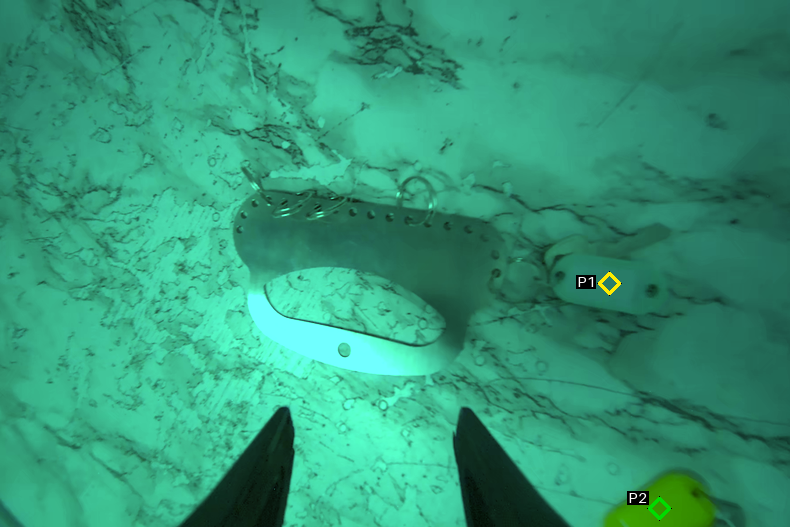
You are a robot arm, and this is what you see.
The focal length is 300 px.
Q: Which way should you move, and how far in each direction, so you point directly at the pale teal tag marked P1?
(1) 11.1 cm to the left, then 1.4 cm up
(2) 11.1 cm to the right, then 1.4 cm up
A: (2)
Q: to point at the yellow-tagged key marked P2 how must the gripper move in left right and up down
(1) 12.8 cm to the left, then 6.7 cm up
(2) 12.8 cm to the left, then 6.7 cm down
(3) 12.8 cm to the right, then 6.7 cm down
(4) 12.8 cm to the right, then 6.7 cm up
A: (3)
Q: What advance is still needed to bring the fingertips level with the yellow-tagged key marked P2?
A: 0.9 cm
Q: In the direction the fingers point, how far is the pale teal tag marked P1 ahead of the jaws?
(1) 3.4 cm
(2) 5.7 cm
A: (2)
